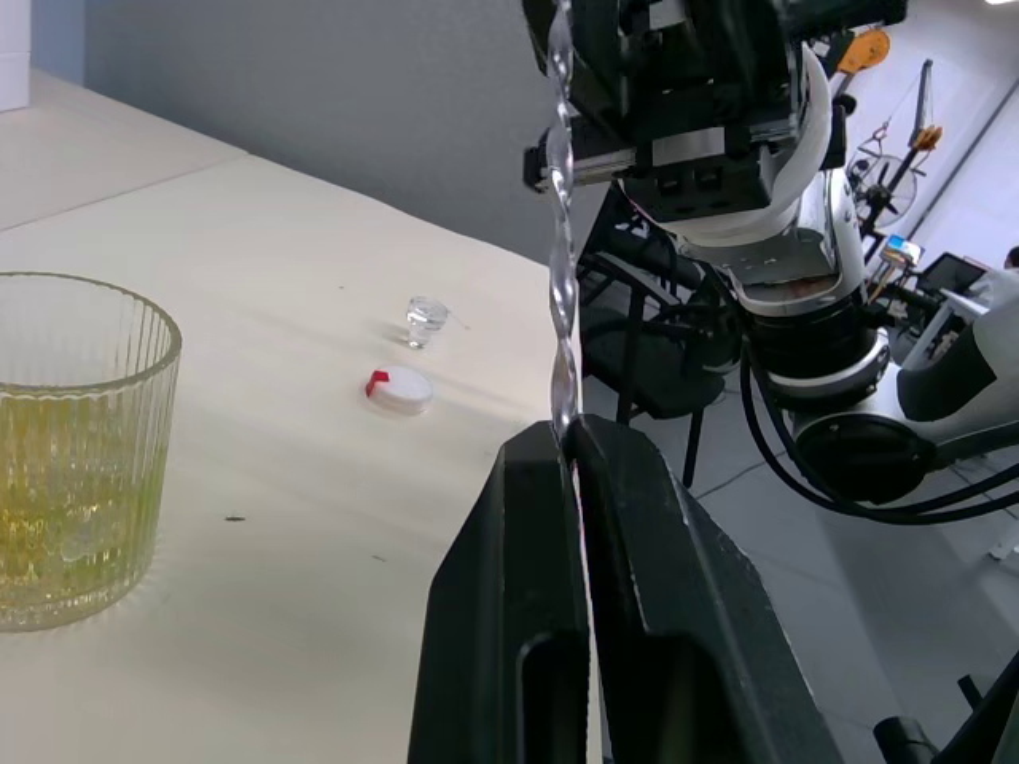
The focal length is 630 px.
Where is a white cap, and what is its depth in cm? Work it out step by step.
Position in the image: (398, 389)
Opposite edges: (371, 378), (430, 401)
Span in pixels = sqrt((430 - 371)^2 + (401 - 378)^2) = 63 px
Physical span: about 3.8 cm
Distance = focal length * physical span / span in pixels = 630 * 3.8 / 63 = 38.0 cm
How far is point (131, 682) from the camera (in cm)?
19.7
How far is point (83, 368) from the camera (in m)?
0.215
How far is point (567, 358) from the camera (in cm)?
10.9
